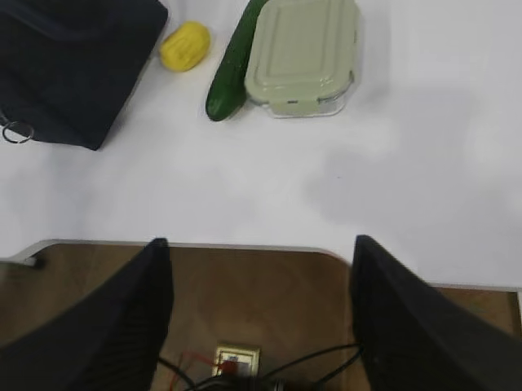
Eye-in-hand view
Measured from the fingertips, the cucumber is 32.5 centimetres away.
